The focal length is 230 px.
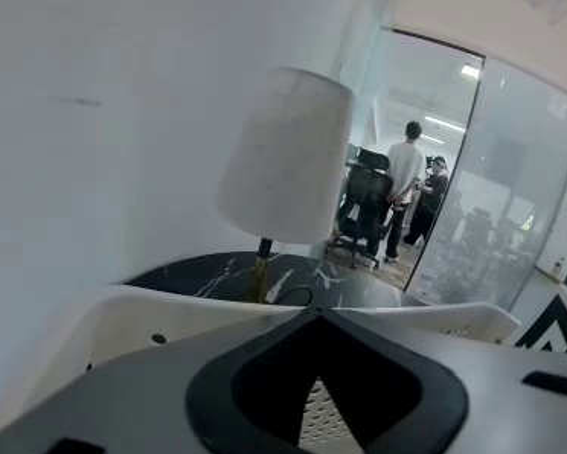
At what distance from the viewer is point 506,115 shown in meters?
1.258

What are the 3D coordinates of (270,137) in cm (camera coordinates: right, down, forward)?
(-1.4, -8.6, 21.2)

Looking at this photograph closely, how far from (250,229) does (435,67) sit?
230.8 centimetres

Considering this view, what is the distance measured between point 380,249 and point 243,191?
2.562m

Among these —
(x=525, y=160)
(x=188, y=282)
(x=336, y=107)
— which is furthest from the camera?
(x=525, y=160)

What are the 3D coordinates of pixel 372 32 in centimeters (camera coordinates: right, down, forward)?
(53.9, -123.2, 108.0)

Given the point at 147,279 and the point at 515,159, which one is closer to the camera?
the point at 147,279

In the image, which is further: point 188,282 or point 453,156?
point 453,156

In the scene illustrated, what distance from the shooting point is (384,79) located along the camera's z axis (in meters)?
1.695

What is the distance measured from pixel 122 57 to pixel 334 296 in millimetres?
595

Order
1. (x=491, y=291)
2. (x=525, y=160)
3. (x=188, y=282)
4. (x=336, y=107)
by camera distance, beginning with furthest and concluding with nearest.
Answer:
(x=491, y=291) → (x=525, y=160) → (x=188, y=282) → (x=336, y=107)

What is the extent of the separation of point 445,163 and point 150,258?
7.383 ft

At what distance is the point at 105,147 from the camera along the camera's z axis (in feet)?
0.903

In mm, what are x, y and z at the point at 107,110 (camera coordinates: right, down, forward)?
(-244, -148, 253)

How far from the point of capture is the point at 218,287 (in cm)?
45.5

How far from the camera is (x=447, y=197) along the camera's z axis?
166.2 centimetres

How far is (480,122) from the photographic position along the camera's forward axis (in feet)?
4.519

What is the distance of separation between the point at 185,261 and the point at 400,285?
7.369 ft

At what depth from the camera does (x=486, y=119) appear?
1.347 metres

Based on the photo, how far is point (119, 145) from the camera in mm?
293

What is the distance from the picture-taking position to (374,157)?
188.7cm

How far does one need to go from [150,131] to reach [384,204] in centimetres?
213.6

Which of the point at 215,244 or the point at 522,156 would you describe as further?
the point at 522,156
